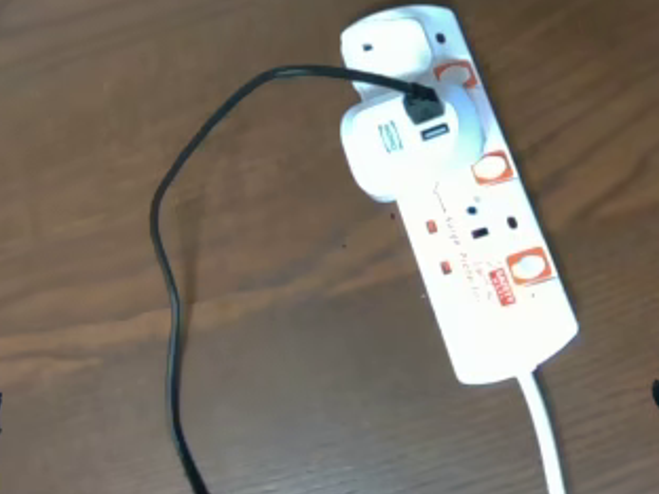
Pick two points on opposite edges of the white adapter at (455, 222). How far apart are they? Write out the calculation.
Actual size ≈ 20.6 cm
Edge pixels: (374, 15), (516, 377)
Apparent size = √((516 - 374)² + (377 - 15)²) = 389 px
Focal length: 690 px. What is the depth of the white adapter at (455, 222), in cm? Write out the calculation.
Distance from the camera = focal length · actual size / apparent size = 690 · 20.6 / 389 = 36.5 cm
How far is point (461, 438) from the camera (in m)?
0.35
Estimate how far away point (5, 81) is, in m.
0.47
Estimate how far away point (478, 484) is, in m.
0.35
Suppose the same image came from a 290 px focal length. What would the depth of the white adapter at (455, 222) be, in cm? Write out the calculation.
Distance from the camera = focal length · actual size / apparent size = 290 · 20.6 / 389 = 15.4 cm
